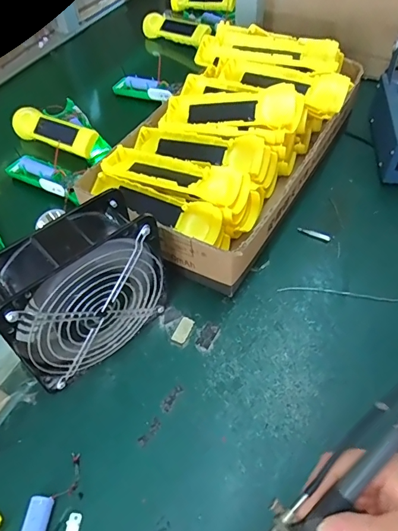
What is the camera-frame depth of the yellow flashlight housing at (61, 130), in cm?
66.4
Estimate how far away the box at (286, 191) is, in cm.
53.7
